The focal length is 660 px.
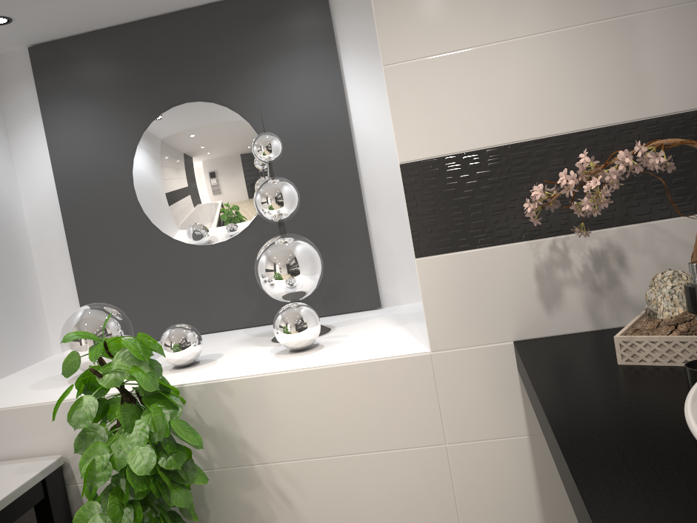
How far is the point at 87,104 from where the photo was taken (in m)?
2.86

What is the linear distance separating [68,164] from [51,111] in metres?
0.24

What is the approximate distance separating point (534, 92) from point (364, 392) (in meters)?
0.99

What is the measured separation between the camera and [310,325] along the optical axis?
2193mm

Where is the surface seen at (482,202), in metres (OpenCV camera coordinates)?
(0.38, -0.17, 1.87)

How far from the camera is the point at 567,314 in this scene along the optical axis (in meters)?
1.87

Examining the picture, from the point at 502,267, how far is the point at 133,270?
1744mm

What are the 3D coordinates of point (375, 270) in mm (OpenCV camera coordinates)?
(116, 39, 2792)

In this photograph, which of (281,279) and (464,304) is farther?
(281,279)

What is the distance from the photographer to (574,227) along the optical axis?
1.78 meters

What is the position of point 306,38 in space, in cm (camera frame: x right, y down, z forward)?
(-18, -92, 269)

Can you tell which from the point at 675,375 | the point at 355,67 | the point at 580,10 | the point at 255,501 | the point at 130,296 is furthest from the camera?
the point at 130,296

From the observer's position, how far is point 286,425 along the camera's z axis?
2034 millimetres

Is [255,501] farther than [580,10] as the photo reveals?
Yes

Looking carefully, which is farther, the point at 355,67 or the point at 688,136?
the point at 355,67

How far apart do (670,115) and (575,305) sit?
0.57 meters

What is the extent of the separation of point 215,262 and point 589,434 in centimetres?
198

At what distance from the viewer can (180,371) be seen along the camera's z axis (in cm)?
225

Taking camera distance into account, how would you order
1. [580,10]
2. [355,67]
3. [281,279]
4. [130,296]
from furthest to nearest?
[130,296]
[355,67]
[281,279]
[580,10]

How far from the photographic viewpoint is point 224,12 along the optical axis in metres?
2.73

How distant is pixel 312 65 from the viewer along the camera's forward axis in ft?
8.86

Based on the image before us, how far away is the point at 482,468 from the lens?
196cm

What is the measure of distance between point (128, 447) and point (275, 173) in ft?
4.50
